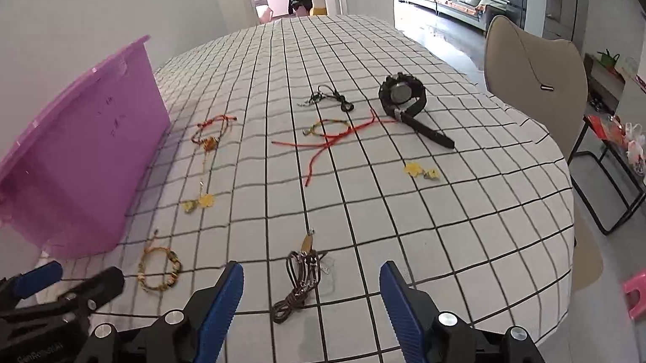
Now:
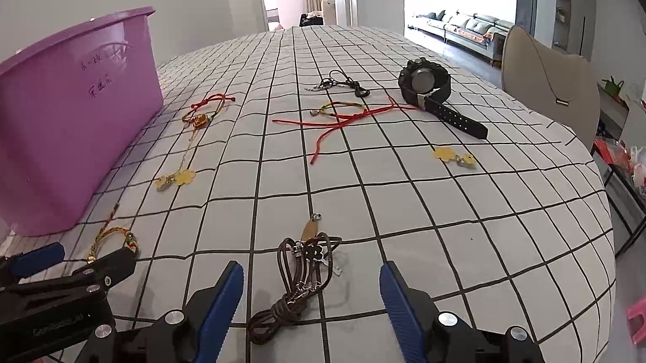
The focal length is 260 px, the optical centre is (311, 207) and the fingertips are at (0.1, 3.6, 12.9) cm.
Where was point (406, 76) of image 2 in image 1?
[385, 92]
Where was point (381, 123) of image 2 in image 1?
[363, 140]
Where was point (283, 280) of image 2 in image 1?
[291, 279]
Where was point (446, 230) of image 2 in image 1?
[406, 238]
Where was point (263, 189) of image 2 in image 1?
[270, 209]
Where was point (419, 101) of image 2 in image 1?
[396, 116]
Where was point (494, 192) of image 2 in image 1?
[453, 201]
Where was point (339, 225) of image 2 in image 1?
[327, 236]
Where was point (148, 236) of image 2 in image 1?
[186, 252]
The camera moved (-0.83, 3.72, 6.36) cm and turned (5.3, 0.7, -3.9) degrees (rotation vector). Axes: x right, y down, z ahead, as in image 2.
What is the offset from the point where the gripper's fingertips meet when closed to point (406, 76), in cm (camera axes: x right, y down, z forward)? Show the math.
Same point in image 1: (385, 92)
Lens distortion: too large to triangulate
Estimated depth ≈ 26.9 cm
Right of the camera ≈ 11.4 cm
Down from the camera ≈ -15.7 cm
Offset = (right, down, depth) − fingertips = (11.4, -15.7, 26.9) − (0.1, 3.6, 12.9) = (11.3, -19.3, 14.0) cm
Would the fingertips close on that exact spot? no
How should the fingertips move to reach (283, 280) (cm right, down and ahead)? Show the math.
Same point in image 1: (291, 279)
Lens distortion: small
Without the rotation = (291, 279) rotated by (-5.3, -0.7, 3.9) degrees = (281, 304)
Disparity in y = 304 − 280 = 24 px
Pixels from centre = 304 − 207 = 97 px
Depth = (focal length × move down − pixels from centre × move ahead) ÷ disparity = (260 × 3.72 − 97 × 6.36) ÷ 24 = (967.2 − 616.92) ÷ 24 = 350.28 ÷ 24 = 14.6 cm
Right of the camera = (x − centre x) × depth ÷ focal length = (283 − 311) × 14.6 ÷ 260 = -1.6 cm
Down from the camera = (y − centre y) × depth ÷ focal length = (280 − 207) × 14.6 ÷ 260 = 4.1 cm
Offset = (right, down, depth) − fingertips = (-1.6, 4.1, 14.6) − (0.1, 3.6, 12.9) = (-1.7, 0.5, 1.7) cm
Would the fingertips close on that exact spot? maybe
